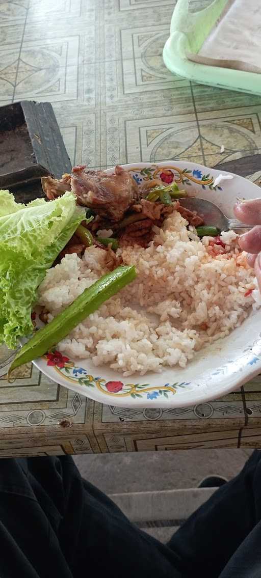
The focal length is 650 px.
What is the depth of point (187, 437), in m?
0.51
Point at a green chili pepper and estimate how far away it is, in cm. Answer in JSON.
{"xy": [73, 315], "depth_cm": 50.1}
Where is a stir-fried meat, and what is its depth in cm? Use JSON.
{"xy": [105, 191], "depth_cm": 56.6}
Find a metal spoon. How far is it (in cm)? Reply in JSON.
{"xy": [212, 214], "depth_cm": 58.3}
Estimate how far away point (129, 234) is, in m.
0.59
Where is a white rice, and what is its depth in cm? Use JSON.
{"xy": [154, 300], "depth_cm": 54.9}
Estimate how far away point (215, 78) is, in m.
0.78
